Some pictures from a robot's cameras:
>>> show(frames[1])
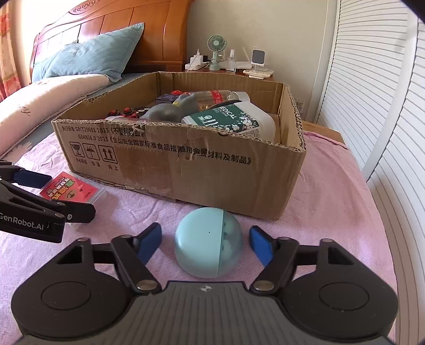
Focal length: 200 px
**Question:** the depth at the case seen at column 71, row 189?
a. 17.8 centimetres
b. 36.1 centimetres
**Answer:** a. 17.8 centimetres

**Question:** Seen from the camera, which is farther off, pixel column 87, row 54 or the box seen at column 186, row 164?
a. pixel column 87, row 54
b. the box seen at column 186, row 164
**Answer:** a. pixel column 87, row 54

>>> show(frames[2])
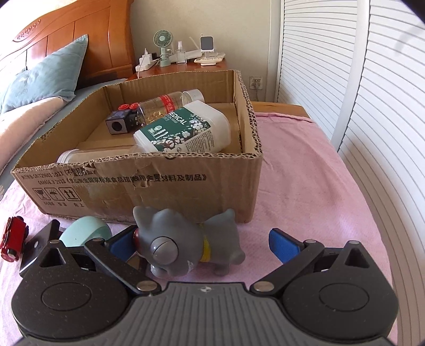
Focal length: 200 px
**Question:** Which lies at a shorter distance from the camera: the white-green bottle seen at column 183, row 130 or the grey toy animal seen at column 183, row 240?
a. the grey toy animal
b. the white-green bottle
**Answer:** a. the grey toy animal

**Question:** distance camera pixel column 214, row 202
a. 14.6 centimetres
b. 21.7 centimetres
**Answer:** a. 14.6 centimetres

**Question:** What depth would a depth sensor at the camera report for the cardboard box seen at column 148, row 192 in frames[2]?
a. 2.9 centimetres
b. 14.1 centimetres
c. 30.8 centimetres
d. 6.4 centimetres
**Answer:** b. 14.1 centimetres

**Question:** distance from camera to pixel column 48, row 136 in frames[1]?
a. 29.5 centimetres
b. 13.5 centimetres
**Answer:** a. 29.5 centimetres

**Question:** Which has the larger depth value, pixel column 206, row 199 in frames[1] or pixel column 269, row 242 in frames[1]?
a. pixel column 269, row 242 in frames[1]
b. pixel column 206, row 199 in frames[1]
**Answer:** b. pixel column 206, row 199 in frames[1]

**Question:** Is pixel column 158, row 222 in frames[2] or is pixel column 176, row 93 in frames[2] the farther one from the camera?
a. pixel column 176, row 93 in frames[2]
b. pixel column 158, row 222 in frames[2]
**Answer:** a. pixel column 176, row 93 in frames[2]

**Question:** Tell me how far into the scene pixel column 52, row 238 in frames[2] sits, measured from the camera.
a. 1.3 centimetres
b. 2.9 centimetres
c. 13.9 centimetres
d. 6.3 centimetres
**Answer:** c. 13.9 centimetres

